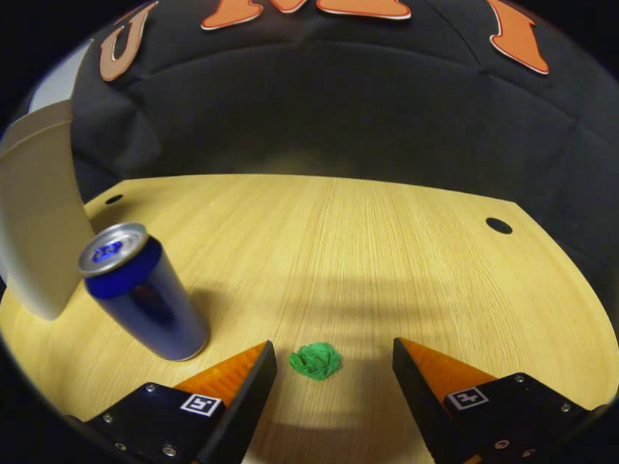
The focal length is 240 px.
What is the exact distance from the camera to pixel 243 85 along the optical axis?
0.331m

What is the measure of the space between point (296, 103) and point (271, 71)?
3.37 inches

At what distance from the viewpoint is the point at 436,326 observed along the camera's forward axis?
0.559 feet

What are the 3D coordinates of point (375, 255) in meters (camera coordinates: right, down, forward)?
(0.074, 0.029, 0.256)

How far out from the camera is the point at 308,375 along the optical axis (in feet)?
0.450

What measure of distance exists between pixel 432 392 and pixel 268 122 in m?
0.458

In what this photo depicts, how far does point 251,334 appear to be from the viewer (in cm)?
17.3

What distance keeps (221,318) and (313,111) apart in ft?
1.227

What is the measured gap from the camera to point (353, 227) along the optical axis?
30.4 centimetres

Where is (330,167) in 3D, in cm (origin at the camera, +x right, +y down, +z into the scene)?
(3.8, -14.1, 43.4)

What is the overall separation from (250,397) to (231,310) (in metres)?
0.118

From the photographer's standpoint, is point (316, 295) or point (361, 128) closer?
point (316, 295)

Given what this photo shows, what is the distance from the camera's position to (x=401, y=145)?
1.223ft

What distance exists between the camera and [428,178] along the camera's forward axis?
40.6 centimetres

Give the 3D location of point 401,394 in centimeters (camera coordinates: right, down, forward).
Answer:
(6.4, 13.1, 11.9)

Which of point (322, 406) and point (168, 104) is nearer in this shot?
point (322, 406)

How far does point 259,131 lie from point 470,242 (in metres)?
0.411

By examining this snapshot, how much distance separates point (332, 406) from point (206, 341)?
0.115 m

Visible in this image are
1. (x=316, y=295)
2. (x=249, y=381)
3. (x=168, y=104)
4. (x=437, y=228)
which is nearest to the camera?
(x=249, y=381)

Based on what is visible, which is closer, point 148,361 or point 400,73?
point 148,361

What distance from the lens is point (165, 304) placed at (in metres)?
0.117

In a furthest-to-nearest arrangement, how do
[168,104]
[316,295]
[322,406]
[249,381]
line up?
[168,104] > [316,295] > [322,406] > [249,381]

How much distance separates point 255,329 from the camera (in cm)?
17.7
